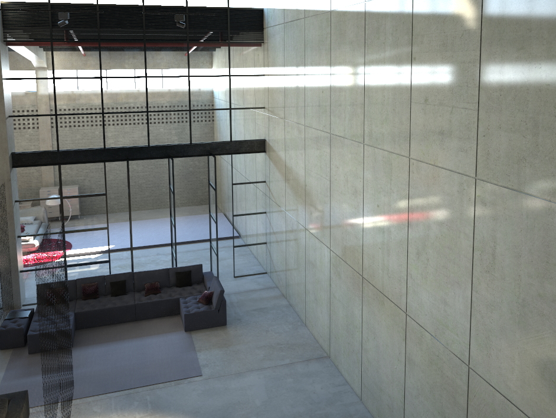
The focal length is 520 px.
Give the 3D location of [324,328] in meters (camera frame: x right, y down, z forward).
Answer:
(0.95, 2.41, 11.13)

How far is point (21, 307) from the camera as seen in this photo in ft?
43.6

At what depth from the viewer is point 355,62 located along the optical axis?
844 cm

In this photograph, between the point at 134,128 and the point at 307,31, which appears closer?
the point at 307,31

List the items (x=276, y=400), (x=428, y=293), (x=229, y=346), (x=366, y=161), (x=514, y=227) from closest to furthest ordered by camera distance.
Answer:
(x=514, y=227)
(x=428, y=293)
(x=366, y=161)
(x=276, y=400)
(x=229, y=346)

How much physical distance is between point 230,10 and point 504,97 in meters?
9.40

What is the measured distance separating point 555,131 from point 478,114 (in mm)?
1063

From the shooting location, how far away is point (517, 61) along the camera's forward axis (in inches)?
198

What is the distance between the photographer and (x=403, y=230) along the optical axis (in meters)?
7.59

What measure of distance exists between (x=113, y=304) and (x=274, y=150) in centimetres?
530

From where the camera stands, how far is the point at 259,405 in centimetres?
965

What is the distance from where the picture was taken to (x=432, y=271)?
699 cm

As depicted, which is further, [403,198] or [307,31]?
[307,31]

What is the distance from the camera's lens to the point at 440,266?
680 cm

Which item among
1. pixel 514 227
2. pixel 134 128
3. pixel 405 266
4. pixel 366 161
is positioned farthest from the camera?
pixel 134 128

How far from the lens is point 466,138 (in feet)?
19.5

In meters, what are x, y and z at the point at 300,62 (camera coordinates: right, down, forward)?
(0.49, -3.16, 10.92)

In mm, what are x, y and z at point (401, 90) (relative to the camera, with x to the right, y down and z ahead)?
(1746, -1661, 7172)

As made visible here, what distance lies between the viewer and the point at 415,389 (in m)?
7.81

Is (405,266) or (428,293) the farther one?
(405,266)

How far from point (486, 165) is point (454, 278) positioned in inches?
62.0

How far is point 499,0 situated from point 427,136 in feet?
6.59

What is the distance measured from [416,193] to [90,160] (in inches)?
349
